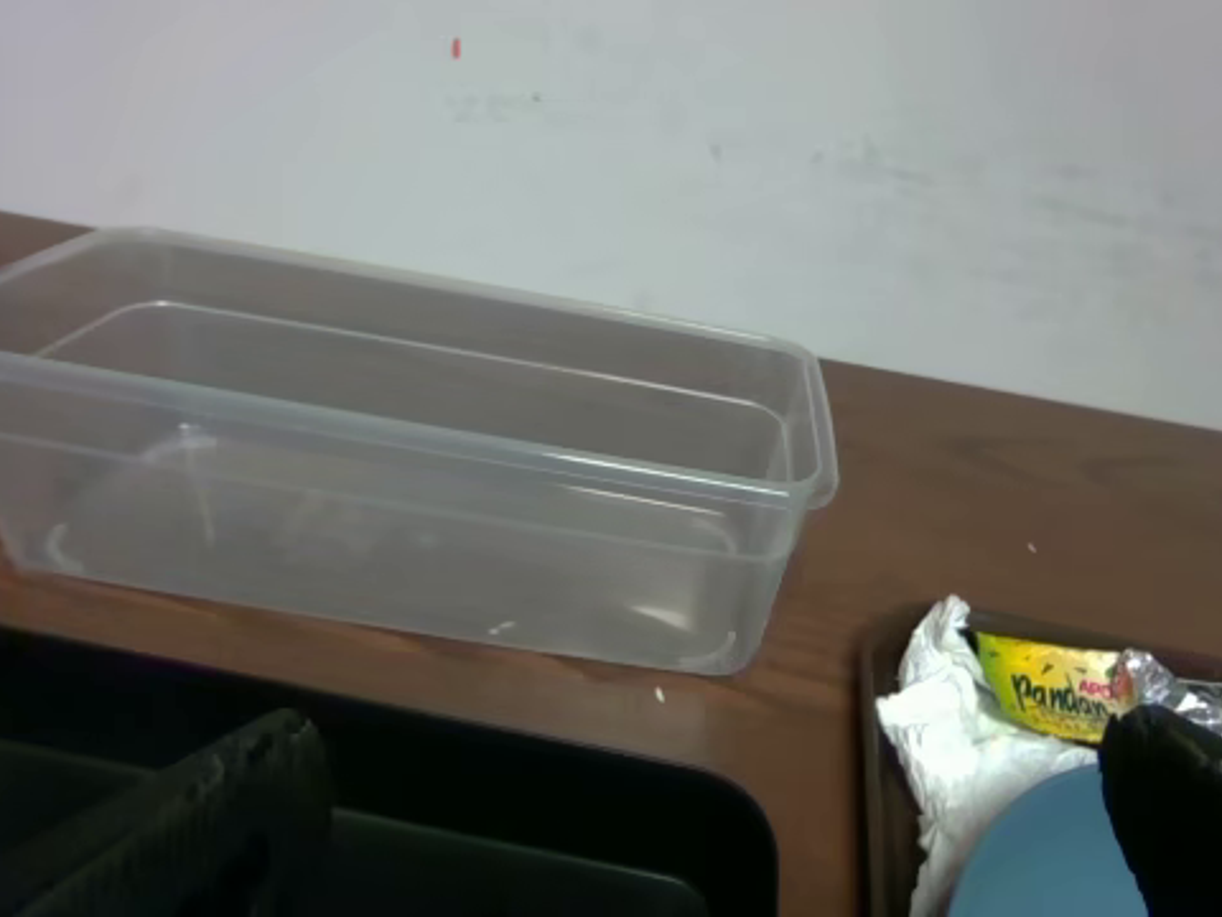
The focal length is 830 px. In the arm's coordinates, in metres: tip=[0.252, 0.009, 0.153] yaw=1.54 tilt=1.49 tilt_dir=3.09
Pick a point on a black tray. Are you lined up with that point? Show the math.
Black tray: pixel (492, 818)
Spot straight below the gripper: below the picture
Gap right in the picture ~ -0.037 m
Gap up in the picture ~ 0.096 m
Picture right, in the arm's axes = (cos(yaw), sin(yaw)) = (cos(1.54), sin(1.54)) = (0.031, 1.000)
Picture up, in the arm's axes = (-sin(yaw), cos(yaw)) = (-1.000, 0.031)
Move = gap right * picture right + gap up * picture up = -0.037 * (0.031, 1.000) + 0.096 * (-1.000, 0.031) = (-0.097, -0.034) m
Goal = tip + move = (0.252, 0.009) + (-0.097, -0.034) = (0.155, -0.025) m
Distance to move = sqrt((-0.097)**2 + (-0.034)**2) = 0.103 m
Lined up (within 0.02 m)? 0.103 >= 0.02, so no
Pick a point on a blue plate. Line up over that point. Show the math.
Blue plate: pixel (1047, 867)
Spot straight below the gripper: below the picture
Gap right in the picture ~ 0.138 m
Gap up in the picture ~ 0.093 m
Picture right, in the arm's axes = (cos(yaw), sin(yaw)) = (cos(1.54), sin(1.54)) = (0.031, 1.000)
Picture up, in the arm's axes = (-sin(yaw), cos(yaw)) = (-1.000, 0.031)
Move = gap right * picture right + gap up * picture up = 0.138 * (0.031, 1.000) + 0.093 * (-1.000, 0.031) = (-0.089, 0.141) m
Goal = tip + move = (0.252, 0.009) + (-0.089, 0.141) = (0.163, 0.150) m
Distance to move = sqrt((-0.089)**2 + 0.141**2) = 0.167 m
Lined up already (within 0.02 m)? 0.167 >= 0.02, so no
